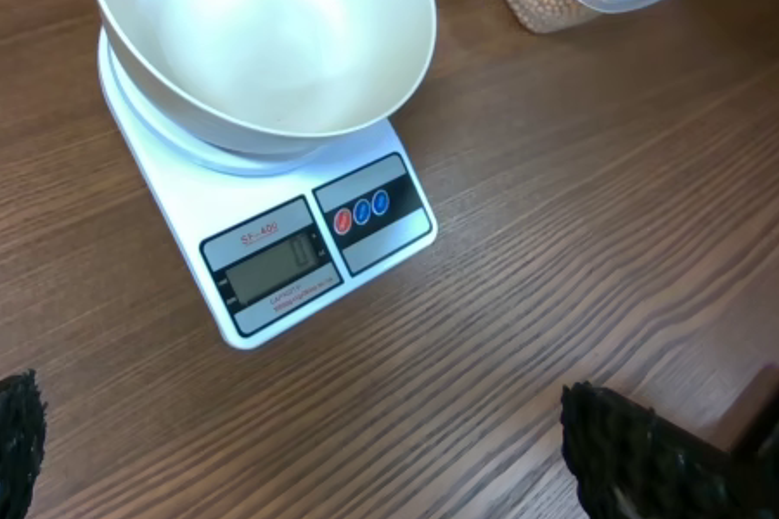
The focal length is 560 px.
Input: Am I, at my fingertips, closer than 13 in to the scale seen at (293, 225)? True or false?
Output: true
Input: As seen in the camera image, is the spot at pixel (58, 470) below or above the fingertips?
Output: below
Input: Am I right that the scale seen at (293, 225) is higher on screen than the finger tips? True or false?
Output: true
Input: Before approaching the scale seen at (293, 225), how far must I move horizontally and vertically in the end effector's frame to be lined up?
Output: 0.5 in to the left, then 2.8 in down
